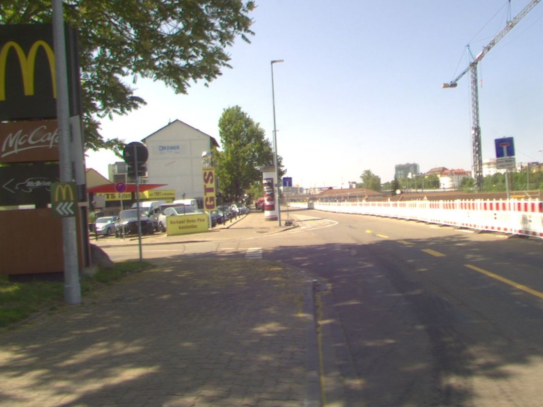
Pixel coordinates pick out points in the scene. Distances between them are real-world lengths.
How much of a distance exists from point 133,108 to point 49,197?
347 centimetres

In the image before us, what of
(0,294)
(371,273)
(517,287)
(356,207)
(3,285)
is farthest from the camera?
(356,207)

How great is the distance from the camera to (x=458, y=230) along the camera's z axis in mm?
16843

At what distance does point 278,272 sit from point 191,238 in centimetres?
1654

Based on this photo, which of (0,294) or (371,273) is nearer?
(0,294)

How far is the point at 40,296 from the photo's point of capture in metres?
7.29

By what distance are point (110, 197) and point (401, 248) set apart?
48.6m

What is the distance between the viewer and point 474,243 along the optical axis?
12.7 meters

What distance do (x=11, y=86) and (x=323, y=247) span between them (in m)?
9.59

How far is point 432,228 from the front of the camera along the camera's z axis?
19500 millimetres

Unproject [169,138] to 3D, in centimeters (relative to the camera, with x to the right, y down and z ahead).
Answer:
(-1622, -1019, 7700)

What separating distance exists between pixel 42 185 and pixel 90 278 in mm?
1889

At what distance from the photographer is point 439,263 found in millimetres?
9530

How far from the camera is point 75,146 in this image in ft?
24.2

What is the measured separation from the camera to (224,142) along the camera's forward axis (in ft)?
248

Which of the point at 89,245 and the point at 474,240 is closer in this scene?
the point at 89,245

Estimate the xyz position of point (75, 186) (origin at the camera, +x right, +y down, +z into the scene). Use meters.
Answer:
(-2.86, -0.24, 7.16)

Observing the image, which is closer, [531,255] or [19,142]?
[19,142]

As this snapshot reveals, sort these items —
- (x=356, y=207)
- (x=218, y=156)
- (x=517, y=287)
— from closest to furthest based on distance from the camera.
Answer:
(x=517, y=287) < (x=356, y=207) < (x=218, y=156)

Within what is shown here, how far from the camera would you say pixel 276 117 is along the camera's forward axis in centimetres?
2944

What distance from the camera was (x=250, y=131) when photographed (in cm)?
7664

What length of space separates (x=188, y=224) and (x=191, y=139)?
51318mm

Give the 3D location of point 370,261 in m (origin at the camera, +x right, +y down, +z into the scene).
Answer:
(2.41, 1.35, 10.96)
